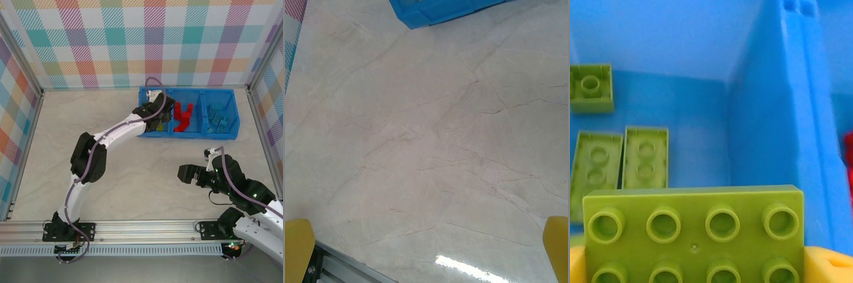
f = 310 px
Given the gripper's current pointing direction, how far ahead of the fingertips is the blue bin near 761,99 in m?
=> 0.101 m
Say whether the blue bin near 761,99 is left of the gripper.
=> no
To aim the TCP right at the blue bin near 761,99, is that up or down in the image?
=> up
